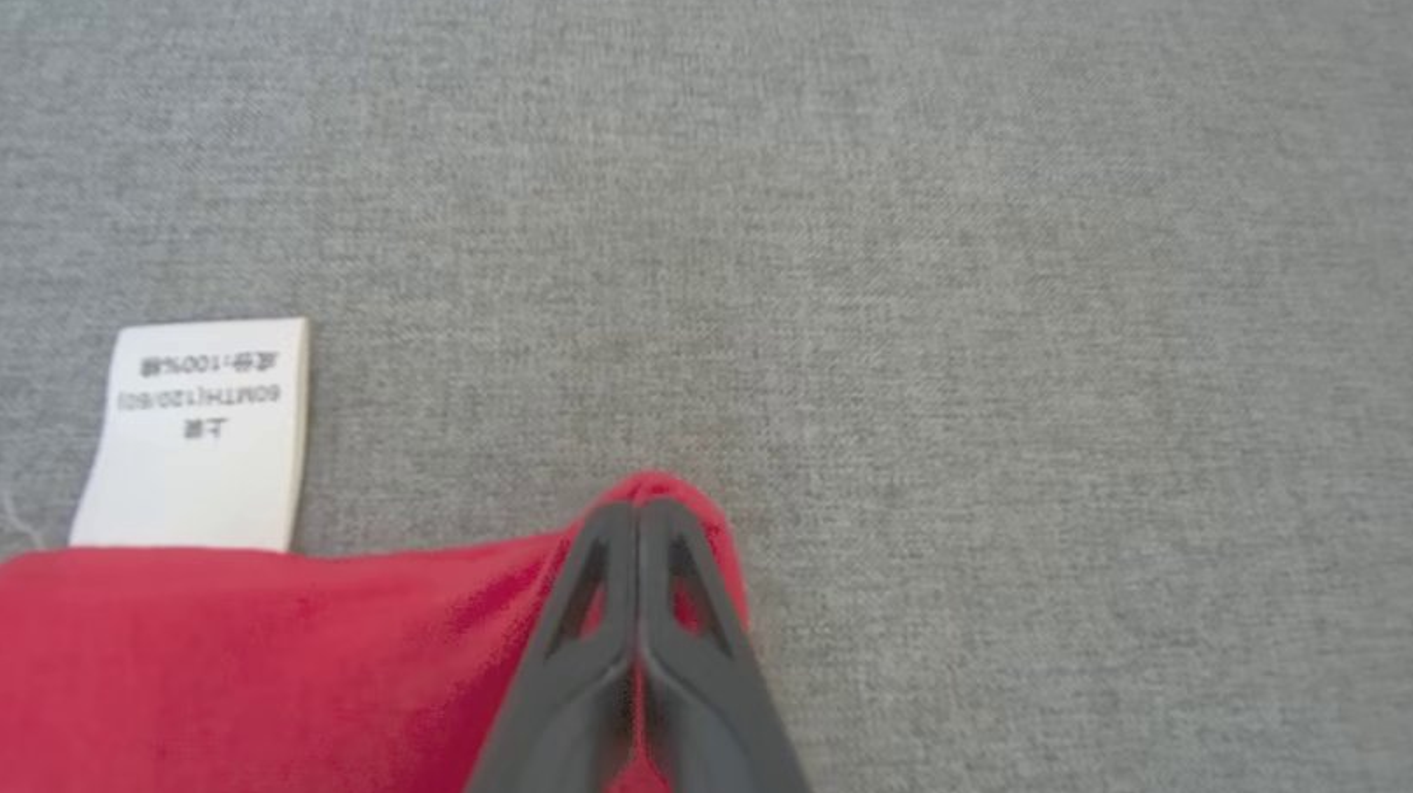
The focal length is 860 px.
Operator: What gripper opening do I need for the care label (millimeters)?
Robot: 27 millimetres.
